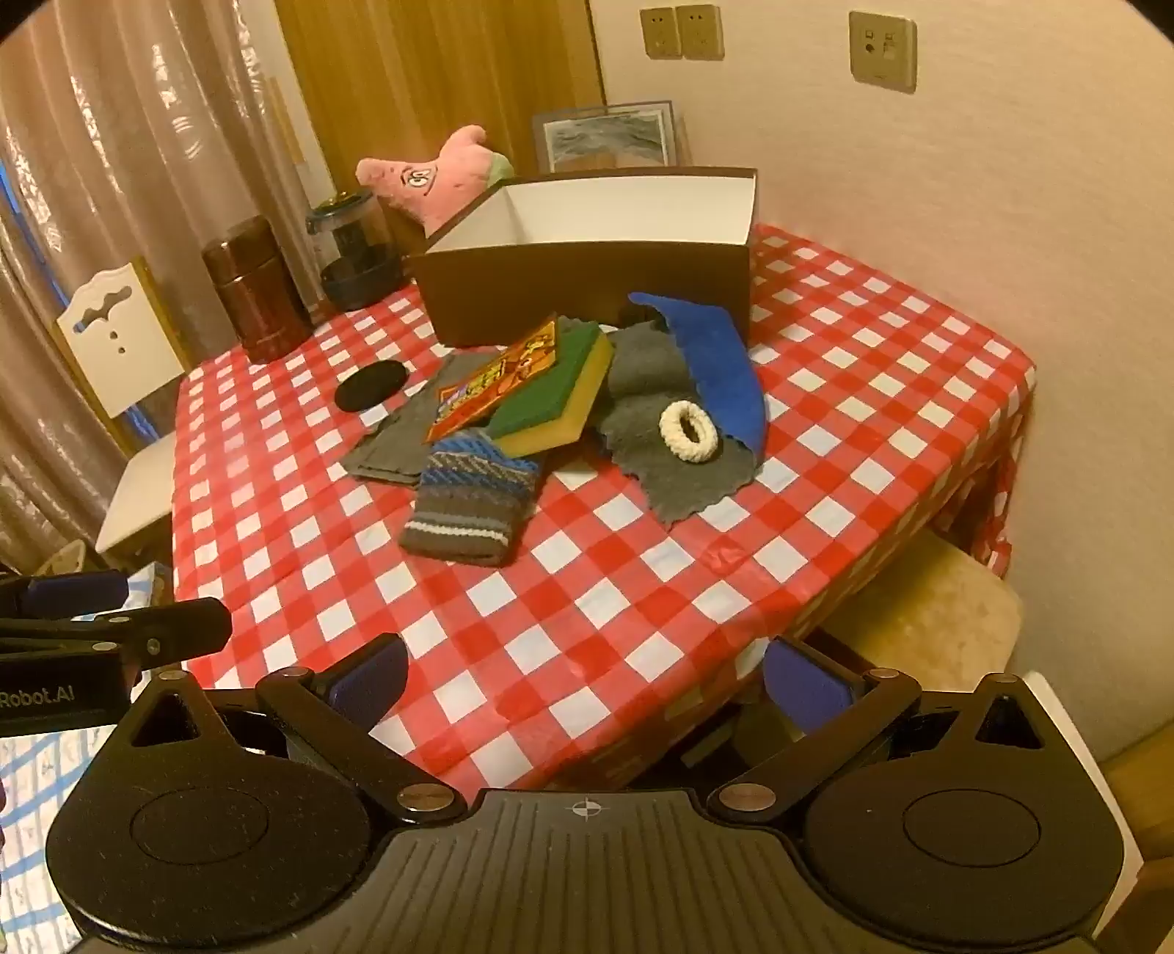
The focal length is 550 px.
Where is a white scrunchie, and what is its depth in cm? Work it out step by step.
Pixel: (689, 433)
Opposite edges: (665, 409), (712, 456)
Span in the image = √((712 - 665)² + (456 - 409)²) = 66 px
Actual span ≈ 5.1 cm
Distance from the camera = focal length × actual span / span in the image = 550 × 5.1 / 66 = 42.5 cm
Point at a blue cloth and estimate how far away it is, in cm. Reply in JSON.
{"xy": [723, 352], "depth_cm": 42.9}
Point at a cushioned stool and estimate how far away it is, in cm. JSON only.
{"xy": [932, 609], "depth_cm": 49.4}
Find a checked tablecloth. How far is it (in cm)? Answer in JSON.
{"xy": [844, 455], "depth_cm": 39.2}
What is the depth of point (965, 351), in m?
0.449
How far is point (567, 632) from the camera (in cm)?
33.9
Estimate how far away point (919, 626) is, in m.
0.487
